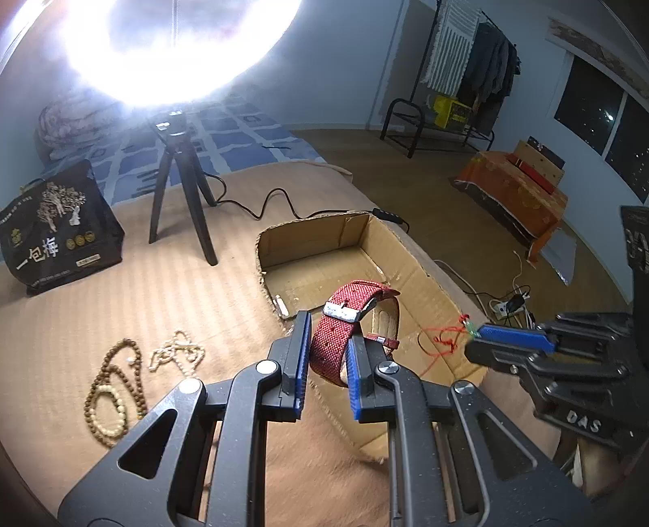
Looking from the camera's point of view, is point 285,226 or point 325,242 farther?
point 325,242

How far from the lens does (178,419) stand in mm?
50

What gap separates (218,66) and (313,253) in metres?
0.266

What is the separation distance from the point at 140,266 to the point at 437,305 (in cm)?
39.4

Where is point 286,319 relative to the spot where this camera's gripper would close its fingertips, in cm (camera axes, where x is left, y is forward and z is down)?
(4.2, 13.9, 3.6)

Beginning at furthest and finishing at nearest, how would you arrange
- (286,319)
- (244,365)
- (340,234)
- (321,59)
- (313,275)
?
(321,59), (340,234), (313,275), (286,319), (244,365)

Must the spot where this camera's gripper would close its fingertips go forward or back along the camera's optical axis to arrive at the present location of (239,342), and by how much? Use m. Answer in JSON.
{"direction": "forward", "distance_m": 0.116}

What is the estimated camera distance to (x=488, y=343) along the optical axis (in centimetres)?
12.0

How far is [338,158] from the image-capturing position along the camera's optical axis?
139.5 cm

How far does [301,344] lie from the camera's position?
92 millimetres

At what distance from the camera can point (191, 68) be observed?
175mm

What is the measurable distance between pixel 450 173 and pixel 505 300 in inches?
44.30

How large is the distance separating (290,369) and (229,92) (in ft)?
5.064

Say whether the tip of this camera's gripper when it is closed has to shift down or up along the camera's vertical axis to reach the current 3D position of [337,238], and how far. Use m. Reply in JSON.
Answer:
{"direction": "up", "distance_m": 0.059}

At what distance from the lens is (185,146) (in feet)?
0.802

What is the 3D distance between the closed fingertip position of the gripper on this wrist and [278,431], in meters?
0.149

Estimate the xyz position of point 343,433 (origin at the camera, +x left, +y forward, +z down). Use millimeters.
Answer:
(-14, 149, 131)

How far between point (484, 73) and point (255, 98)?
1.786 metres

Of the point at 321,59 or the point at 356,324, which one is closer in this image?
the point at 356,324

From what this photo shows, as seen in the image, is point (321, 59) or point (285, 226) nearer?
point (285, 226)

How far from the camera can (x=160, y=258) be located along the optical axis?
30.0 cm

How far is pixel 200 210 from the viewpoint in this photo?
28.8cm

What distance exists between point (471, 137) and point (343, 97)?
6.387 ft

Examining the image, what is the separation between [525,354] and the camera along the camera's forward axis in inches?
3.84

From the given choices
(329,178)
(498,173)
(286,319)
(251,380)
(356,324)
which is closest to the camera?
(251,380)

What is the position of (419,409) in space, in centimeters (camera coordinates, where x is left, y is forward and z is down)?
(-2.7, 5.7, 4.4)

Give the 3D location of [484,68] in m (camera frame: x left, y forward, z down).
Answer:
(-1.282, 1.261, -1.502)
